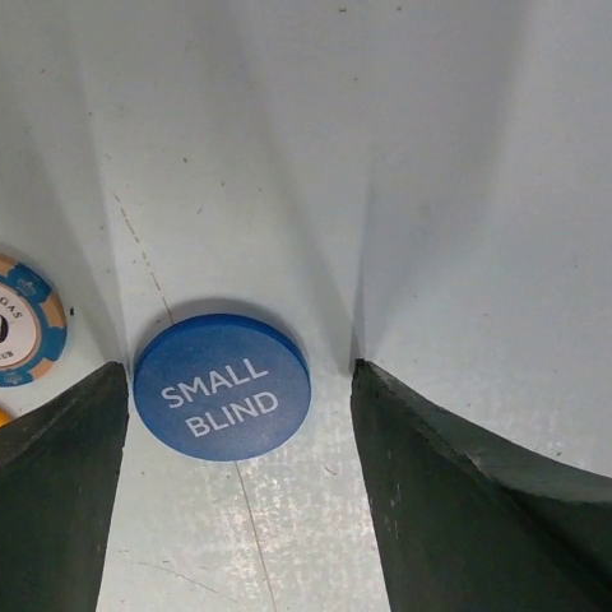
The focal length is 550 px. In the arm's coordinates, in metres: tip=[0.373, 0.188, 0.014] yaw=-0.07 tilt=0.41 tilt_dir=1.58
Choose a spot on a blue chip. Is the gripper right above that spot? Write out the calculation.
Blue chip: at (222, 381)
Where the gripper would land: (238, 371)
Error right in the picture ≈ -0.004 m
Error up in the picture ≈ -0.001 m
Picture right, in the arm's axes = (cos(yaw), sin(yaw)) = (cos(-0.07), sin(-0.07)) = (0.998, -0.070)
Picture up, in the arm's axes = (-sin(yaw), cos(yaw)) = (0.070, 0.998)
Move = error right × picture right + error up × picture up = -0.004 × (0.998, -0.070) + (-0.001) × (0.070, 0.998) = (-0.004, -0.001) m
Target = tip + move = (0.373, 0.188) + (-0.004, -0.001) = (0.369, 0.187) m
Distance to move = √((-0.004)² + (-0.001)²) = 0.004 m
Lined up (within 0.02 m)? 0.004 < 0.02, so yes
